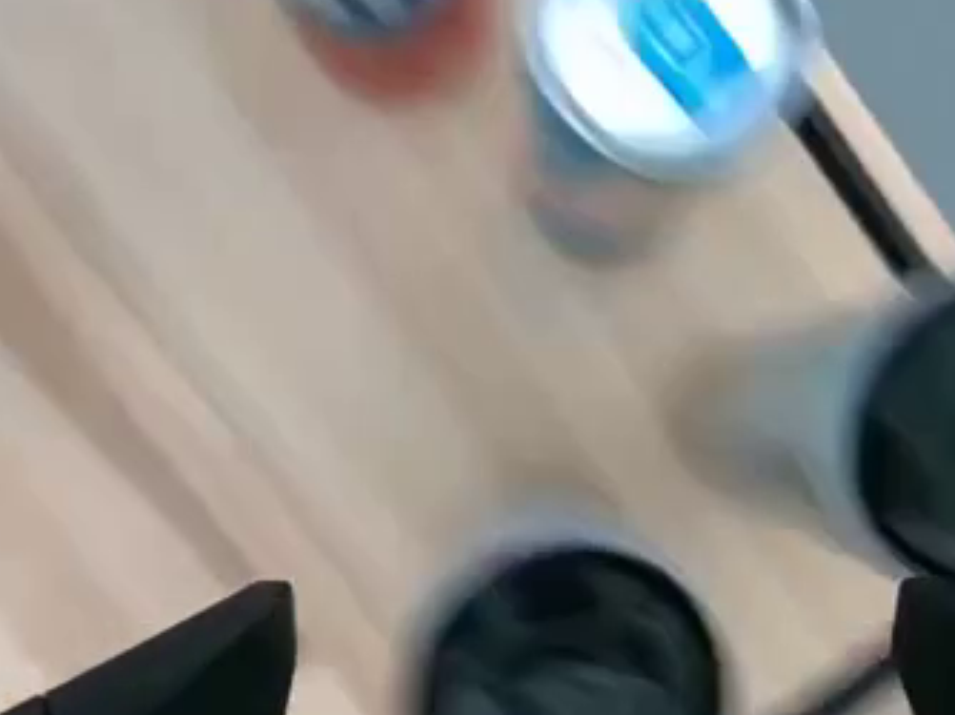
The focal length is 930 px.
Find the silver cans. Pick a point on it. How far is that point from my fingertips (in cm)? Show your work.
Where the fingertips would meet: pixel (610, 609), depth ≈ 10.9 cm
Silver cans: pixel (676, 50), depth ≈ 16.7 cm
Forward = object depth - fingertip depth = 16.7 - 10.9 = 5.8 cm
Right of the fingertips ≈ 1.8 cm
Down from the fingertips ≈ -9.1 cm
Straight-line distance = √(forward² + right² + down²) = √(5.8² + 1.8² + (-9.1)²) = 10.9 cm
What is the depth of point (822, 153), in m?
0.313
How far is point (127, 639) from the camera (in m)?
0.350
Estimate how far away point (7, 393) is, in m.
0.342
